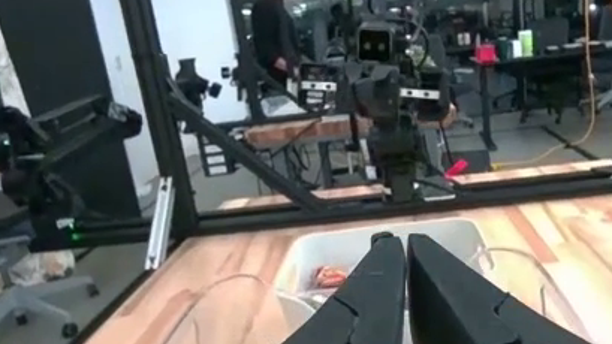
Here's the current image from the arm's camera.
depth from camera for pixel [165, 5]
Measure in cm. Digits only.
344
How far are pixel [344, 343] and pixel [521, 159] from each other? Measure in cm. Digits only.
397
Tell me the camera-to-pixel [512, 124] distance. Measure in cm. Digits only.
473
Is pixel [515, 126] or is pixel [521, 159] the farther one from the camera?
pixel [515, 126]
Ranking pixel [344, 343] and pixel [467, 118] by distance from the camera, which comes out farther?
pixel [467, 118]
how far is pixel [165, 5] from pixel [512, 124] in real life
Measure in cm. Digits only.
335
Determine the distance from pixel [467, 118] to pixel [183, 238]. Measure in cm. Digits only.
417
